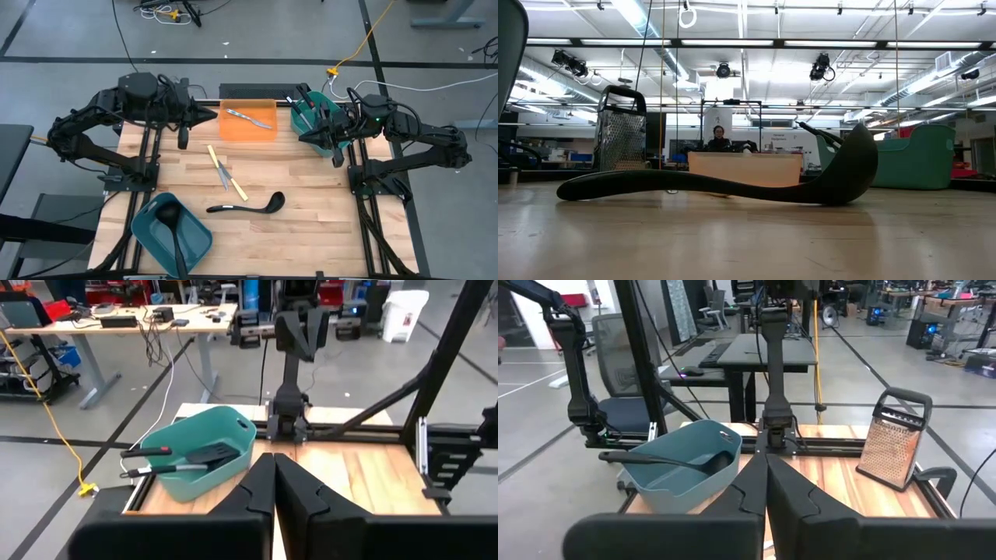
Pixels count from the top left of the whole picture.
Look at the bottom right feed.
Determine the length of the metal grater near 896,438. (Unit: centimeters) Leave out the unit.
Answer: 24.6
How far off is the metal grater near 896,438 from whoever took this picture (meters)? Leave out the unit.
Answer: 0.596
